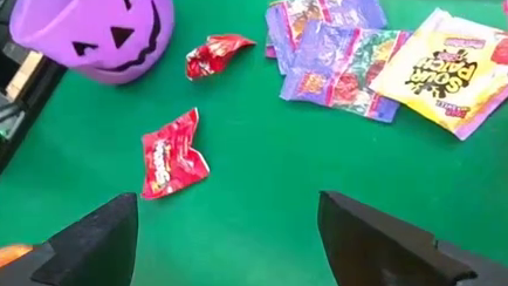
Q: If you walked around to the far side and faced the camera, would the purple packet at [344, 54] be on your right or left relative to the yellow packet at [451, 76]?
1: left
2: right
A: 2
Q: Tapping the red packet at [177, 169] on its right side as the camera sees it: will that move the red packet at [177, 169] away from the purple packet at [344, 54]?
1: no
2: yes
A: 2
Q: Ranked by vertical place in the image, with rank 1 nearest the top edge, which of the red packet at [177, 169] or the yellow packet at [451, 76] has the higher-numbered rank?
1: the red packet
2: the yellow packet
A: 1
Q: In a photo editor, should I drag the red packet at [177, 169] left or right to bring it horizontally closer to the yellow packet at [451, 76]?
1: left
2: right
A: 2
